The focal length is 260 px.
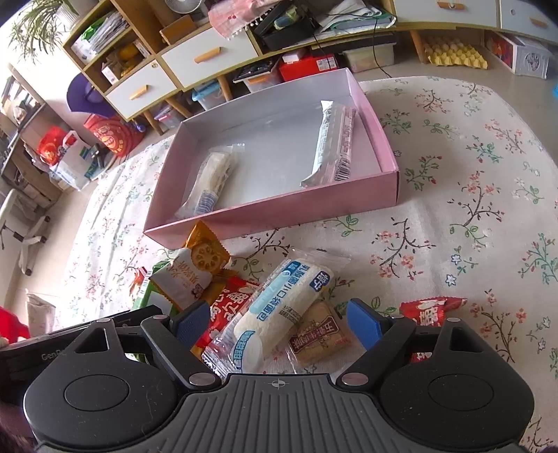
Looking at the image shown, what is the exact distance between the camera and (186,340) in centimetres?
10.0

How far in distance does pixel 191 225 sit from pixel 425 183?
227 millimetres

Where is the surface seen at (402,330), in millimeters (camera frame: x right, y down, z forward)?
(42, 31, 78)

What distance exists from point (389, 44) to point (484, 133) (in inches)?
32.74

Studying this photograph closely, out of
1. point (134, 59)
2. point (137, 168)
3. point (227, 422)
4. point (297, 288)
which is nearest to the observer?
point (227, 422)

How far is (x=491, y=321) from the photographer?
0.460 ft

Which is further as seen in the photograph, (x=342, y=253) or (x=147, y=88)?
(x=147, y=88)

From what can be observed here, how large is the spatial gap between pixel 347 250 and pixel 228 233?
0.116 meters

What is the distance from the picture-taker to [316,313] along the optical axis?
177 mm

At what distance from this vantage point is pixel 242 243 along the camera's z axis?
0.257 m

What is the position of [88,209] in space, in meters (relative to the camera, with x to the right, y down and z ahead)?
(-0.430, -0.069, 0.467)

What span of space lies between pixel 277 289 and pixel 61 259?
1.687 metres

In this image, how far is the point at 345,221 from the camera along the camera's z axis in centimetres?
22.8

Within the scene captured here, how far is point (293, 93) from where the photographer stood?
0.312m

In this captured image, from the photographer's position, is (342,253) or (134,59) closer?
(342,253)

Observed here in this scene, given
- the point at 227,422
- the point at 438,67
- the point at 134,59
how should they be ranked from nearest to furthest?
the point at 227,422, the point at 438,67, the point at 134,59

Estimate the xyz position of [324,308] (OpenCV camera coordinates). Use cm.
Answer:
(3.2, 4.8, 17.8)

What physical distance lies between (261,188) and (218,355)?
182 millimetres

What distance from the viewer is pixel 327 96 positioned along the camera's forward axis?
31.3cm

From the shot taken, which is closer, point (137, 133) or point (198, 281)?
point (198, 281)

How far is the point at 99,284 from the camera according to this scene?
32.0 cm

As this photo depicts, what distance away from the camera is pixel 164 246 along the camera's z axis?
0.970ft

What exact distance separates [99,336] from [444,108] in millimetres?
378
